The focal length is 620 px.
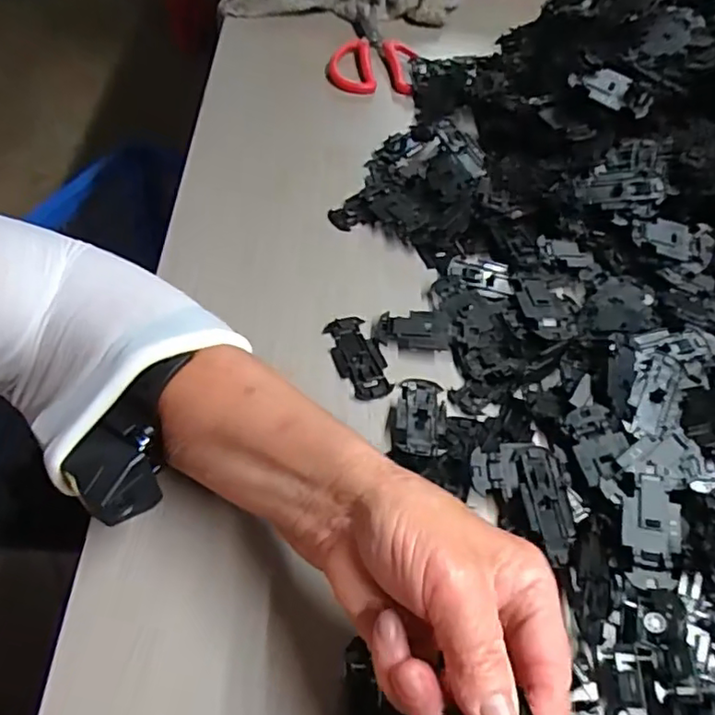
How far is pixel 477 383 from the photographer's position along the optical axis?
15.40 inches

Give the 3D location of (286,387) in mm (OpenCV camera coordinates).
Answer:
(-34, 14, 293)

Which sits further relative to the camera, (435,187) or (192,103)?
(192,103)

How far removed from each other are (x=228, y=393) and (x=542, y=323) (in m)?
0.210

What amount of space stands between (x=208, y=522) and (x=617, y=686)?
8.22 inches

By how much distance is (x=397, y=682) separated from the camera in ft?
0.736

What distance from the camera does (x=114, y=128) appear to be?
5.950 feet

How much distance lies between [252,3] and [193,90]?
3.543 ft

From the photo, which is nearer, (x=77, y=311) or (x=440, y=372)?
(x=77, y=311)

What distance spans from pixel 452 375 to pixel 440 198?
0.144 meters

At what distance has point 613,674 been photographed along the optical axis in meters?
0.290

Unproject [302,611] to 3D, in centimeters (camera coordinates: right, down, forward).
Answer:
(-2.6, 12.2, 29.8)

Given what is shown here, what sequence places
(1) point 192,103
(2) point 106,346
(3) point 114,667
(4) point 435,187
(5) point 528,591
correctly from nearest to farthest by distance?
(5) point 528,591
(3) point 114,667
(2) point 106,346
(4) point 435,187
(1) point 192,103

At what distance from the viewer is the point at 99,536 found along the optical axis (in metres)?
0.292

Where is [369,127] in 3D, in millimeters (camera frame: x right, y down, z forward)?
(10, -209, 562)

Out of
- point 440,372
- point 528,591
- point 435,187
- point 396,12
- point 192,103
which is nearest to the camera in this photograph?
point 528,591

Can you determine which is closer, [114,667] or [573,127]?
[114,667]

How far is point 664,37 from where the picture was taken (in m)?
0.483

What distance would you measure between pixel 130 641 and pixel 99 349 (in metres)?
0.137

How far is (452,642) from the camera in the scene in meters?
0.215

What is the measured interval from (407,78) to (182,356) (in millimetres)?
415

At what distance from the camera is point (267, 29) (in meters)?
0.636

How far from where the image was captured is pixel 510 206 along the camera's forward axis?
45.8 centimetres
